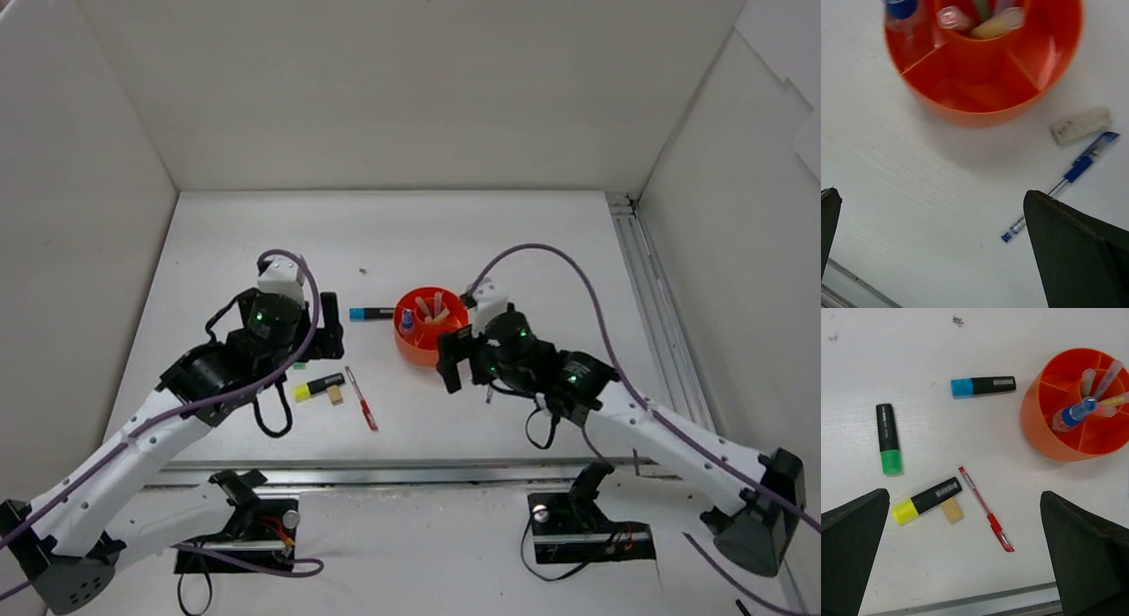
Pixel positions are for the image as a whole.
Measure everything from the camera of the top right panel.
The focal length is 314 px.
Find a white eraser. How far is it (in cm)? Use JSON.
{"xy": [1080, 124], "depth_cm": 29.5}
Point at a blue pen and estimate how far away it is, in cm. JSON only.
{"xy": [1063, 184], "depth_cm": 29.8}
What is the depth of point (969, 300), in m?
0.30
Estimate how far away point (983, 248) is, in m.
0.30
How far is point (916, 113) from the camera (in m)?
0.32
